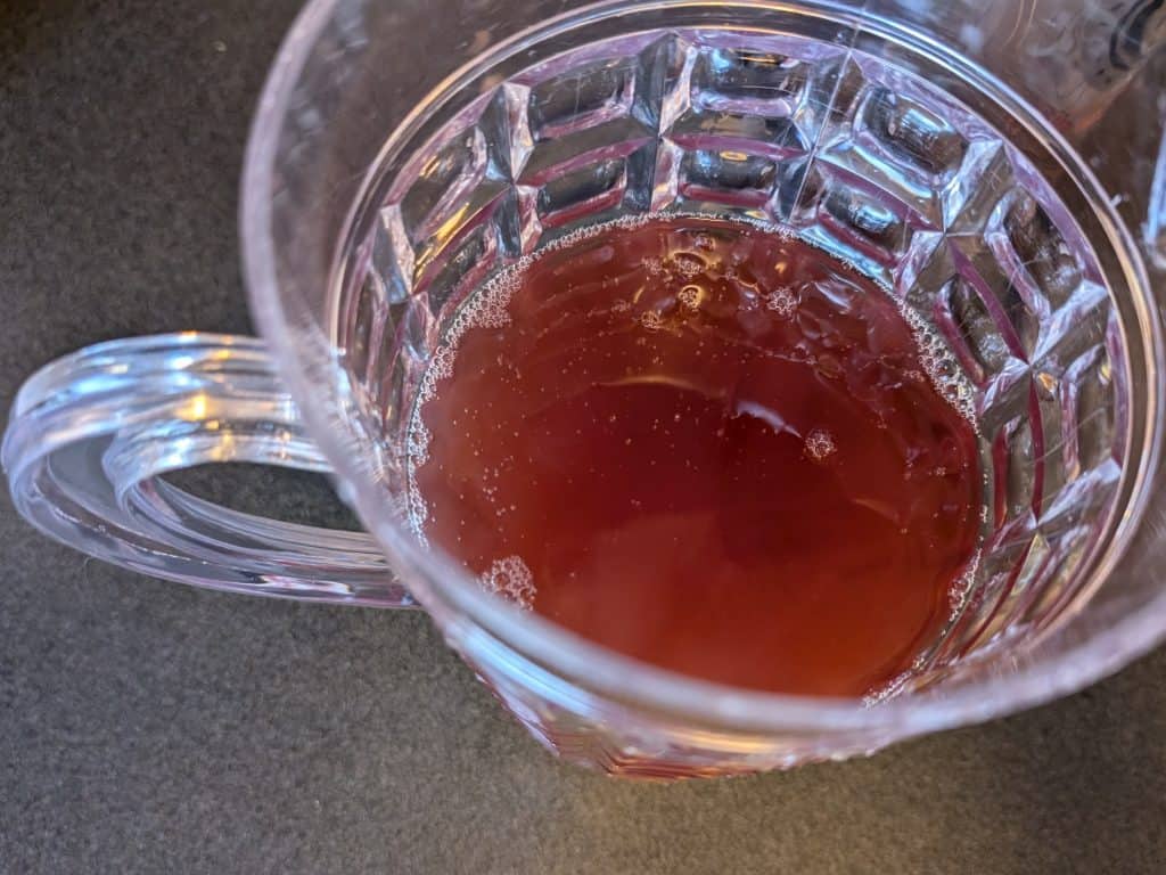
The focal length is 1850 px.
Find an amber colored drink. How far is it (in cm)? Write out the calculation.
Position in the image: (706, 455)
Edges: (440, 361), (971, 553)
Apparent span = √((971 − 440)² + (553 − 361)²) = 565 px
Real span ≈ 5.6 cm
Distance from the camera = focal length × real span / apparent span = 1850 × 5.6 / 565 = 18.3 cm
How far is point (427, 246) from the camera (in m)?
0.184
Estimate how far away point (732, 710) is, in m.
0.136
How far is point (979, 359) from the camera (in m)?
0.190
